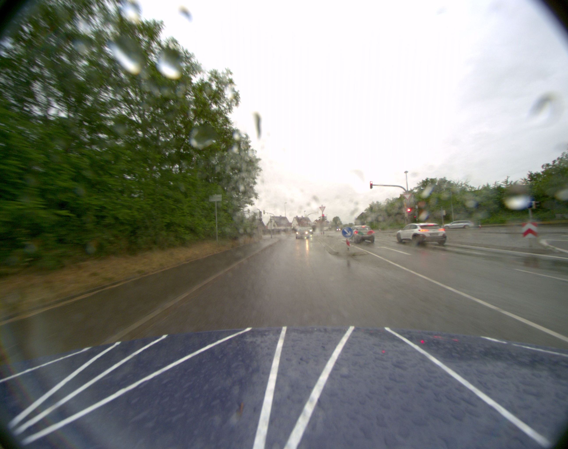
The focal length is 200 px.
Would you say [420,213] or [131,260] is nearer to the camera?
[131,260]

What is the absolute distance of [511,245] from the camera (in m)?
11.6

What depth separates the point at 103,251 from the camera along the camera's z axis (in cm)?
573

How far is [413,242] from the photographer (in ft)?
46.6

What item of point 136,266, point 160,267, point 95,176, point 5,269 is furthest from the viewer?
point 160,267

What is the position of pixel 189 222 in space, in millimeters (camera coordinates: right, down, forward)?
(-4575, -186, 9491)

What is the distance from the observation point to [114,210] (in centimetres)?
617

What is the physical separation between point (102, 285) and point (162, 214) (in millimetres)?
4400

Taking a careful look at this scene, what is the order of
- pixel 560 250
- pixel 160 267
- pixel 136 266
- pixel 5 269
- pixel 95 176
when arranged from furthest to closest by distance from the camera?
pixel 560 250 > pixel 160 267 > pixel 136 266 > pixel 95 176 > pixel 5 269

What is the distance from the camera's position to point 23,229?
4097mm

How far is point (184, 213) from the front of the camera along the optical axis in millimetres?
9583

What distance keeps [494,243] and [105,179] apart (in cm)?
2096

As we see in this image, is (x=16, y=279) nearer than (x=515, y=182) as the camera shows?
Yes

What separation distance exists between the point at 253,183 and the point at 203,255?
28.2 ft

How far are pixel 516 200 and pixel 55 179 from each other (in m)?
57.8

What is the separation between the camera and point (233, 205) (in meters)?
16.5

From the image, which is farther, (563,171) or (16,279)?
(563,171)

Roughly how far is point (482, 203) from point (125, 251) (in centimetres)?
5670

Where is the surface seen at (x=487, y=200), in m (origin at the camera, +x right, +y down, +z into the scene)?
(41.00, -5.40, 40.51)

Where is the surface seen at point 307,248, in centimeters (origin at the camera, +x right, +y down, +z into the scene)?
(167, 161, 1495)

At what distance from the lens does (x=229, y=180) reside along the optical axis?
1655 cm

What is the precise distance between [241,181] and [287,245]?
6.96 meters

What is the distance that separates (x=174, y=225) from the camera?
9.24 metres
